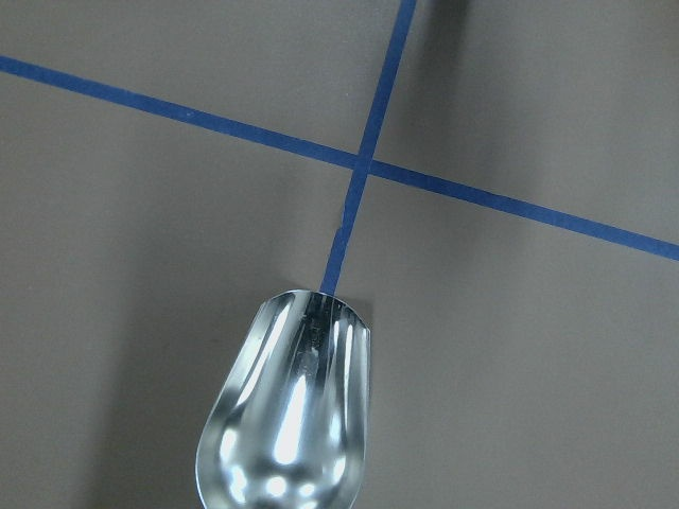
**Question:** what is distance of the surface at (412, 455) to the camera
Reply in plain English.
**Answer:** Around 32.3 cm.

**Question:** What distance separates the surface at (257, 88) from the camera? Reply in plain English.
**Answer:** The camera is 31.9 cm from the surface at (257, 88).

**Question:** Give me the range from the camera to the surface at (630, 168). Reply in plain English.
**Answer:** 32.5 cm.

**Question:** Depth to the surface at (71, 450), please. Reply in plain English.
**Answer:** The surface at (71, 450) sits about 31.7 cm away.

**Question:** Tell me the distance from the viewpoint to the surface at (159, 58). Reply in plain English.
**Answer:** Looks like 31.7 cm.

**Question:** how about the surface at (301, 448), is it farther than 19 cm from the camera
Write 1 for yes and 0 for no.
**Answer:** 1

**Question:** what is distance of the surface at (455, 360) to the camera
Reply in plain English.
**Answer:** The camera is 32.3 cm from the surface at (455, 360).

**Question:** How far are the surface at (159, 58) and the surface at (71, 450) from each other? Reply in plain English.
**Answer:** 26.0 cm

